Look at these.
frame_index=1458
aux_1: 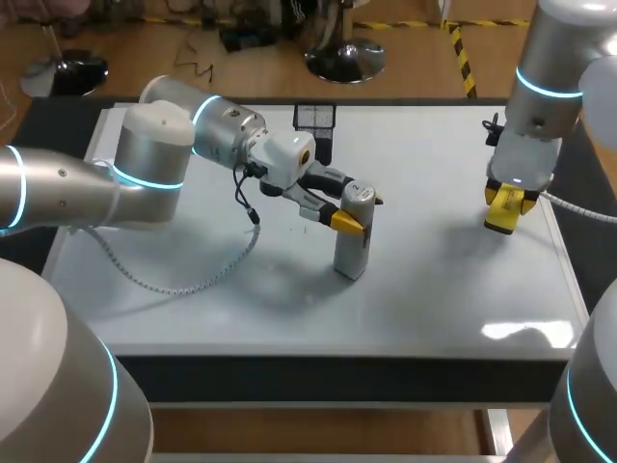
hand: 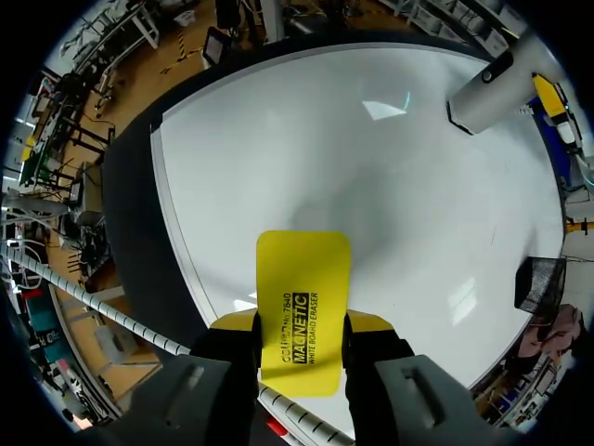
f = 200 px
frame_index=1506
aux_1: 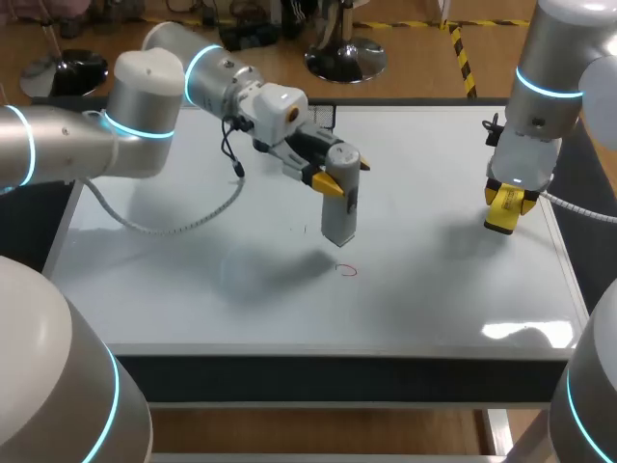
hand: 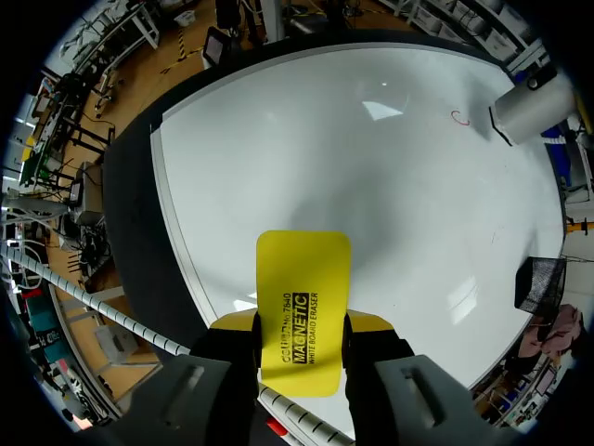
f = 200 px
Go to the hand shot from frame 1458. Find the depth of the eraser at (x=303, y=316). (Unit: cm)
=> about 8.8 centimeters
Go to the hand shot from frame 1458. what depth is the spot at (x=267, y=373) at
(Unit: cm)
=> about 8.6 centimeters
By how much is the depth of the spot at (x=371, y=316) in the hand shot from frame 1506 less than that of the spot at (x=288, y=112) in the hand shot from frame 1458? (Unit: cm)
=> 8.4 centimeters
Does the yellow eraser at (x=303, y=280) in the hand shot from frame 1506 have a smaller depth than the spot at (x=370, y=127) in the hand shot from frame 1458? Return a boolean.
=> true
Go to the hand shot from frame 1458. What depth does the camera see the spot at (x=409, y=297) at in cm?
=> about 16.1 centimeters
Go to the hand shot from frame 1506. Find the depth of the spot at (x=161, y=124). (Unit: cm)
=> about 17.4 centimeters
